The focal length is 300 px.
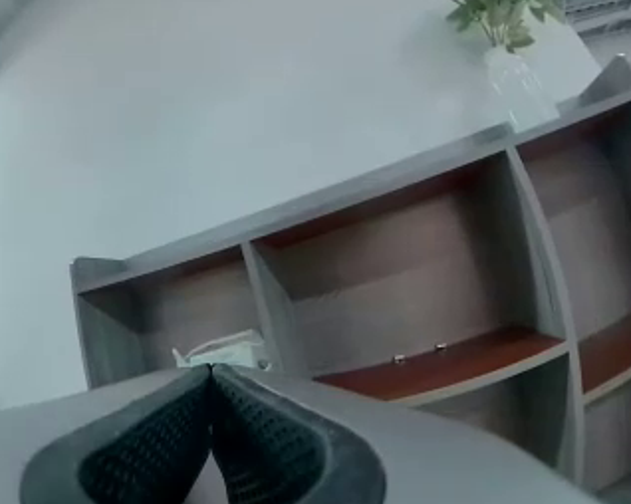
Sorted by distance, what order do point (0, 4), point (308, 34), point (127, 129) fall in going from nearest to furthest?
point (308, 34)
point (127, 129)
point (0, 4)

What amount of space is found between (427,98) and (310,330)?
40.0 centimetres

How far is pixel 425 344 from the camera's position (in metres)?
0.431

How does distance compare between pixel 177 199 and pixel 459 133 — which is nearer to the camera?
pixel 459 133

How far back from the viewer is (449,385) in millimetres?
302

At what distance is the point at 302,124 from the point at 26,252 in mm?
808

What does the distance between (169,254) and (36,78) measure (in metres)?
0.937

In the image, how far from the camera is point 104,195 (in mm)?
540

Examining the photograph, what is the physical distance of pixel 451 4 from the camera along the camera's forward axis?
0.451 meters

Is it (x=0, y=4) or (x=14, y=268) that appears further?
(x=0, y=4)

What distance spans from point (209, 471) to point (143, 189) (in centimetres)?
55.5

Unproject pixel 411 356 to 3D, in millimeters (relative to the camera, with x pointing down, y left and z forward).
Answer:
(145, -139, 432)

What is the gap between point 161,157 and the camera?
521 mm

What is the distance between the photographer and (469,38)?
0.445m

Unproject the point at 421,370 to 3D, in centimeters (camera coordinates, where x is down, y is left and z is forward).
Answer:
(14.2, -13.3, 37.1)

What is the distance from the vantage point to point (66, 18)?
646 millimetres

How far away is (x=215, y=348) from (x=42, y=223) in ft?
2.148

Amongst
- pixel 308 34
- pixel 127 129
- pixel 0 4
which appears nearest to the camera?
pixel 308 34

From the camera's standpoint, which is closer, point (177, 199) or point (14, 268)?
point (177, 199)

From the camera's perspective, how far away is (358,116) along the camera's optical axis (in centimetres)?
46.7

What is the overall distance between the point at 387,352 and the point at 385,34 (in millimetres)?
512

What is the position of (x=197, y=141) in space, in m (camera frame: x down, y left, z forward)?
(-0.209, 0.214, 0.509)

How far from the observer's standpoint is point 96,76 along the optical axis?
22.79 inches
